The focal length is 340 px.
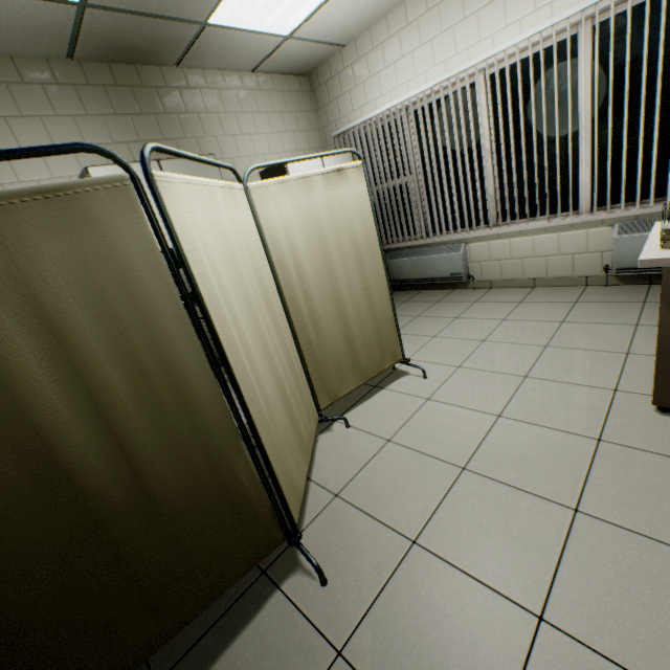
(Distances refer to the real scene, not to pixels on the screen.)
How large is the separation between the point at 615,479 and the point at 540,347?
4.53 feet

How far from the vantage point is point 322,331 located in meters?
2.29

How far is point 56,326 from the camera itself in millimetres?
933

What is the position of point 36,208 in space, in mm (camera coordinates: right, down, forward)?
(-784, -331, 878)

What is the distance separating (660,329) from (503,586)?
4.67 ft

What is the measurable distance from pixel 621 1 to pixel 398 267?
10.4 feet

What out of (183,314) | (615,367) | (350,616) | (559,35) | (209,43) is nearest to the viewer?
(183,314)

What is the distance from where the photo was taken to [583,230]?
11.3ft

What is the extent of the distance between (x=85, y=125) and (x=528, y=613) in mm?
4692

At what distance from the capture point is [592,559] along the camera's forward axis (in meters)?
1.26

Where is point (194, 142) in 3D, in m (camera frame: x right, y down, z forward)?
(-1.62, -2.22, 3.87)

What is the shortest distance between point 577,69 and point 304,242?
10.6 feet

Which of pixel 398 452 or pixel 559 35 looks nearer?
pixel 398 452

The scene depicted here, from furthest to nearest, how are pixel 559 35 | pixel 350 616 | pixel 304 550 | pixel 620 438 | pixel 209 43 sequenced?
1. pixel 209 43
2. pixel 559 35
3. pixel 620 438
4. pixel 304 550
5. pixel 350 616

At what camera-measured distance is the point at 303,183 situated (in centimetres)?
207

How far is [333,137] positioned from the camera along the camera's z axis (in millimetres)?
5020

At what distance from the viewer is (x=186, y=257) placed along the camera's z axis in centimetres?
113

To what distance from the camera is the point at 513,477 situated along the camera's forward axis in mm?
1671

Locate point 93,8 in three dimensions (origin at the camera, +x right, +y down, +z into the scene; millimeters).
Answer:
(-1840, -2487, 2555)

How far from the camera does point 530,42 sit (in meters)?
3.08

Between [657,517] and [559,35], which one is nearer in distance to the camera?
[657,517]

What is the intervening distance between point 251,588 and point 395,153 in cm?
498

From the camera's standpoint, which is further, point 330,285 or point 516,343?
point 516,343
